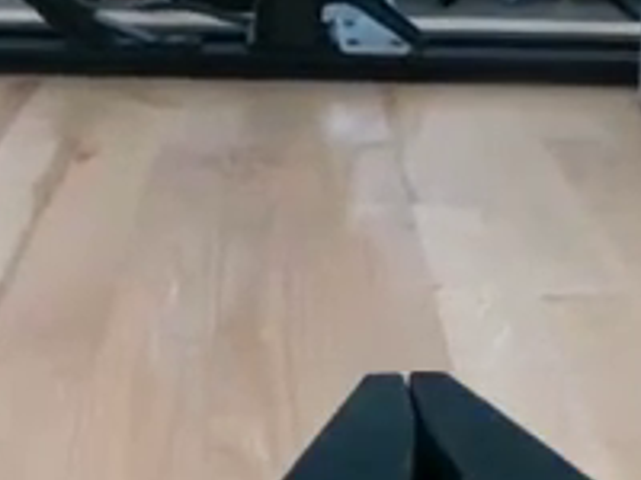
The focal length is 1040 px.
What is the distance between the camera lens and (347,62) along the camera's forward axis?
72.5 centimetres

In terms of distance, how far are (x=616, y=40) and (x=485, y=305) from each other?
0.396 meters

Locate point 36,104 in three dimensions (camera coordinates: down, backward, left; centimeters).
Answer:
(-8.8, -66.4, 18.3)

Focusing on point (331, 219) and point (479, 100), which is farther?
point (479, 100)

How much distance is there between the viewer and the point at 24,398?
1.226ft

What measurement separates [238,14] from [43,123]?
7.03 inches

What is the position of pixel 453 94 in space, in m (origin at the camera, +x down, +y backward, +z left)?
(-0.100, -0.715, -0.091)

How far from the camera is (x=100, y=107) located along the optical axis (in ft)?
2.194

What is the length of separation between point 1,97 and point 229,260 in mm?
279

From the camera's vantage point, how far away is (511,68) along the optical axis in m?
0.732

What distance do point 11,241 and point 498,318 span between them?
0.227 metres

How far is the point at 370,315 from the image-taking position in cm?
43.7

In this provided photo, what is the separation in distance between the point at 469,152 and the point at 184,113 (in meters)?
0.183

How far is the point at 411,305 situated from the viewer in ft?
1.466

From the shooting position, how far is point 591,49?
750 millimetres

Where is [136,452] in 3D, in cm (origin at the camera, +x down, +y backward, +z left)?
(7.1, -34.8, 6.2)

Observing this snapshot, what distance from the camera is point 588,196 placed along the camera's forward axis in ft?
1.836

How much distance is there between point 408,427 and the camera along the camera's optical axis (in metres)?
0.091

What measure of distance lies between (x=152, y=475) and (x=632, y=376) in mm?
189
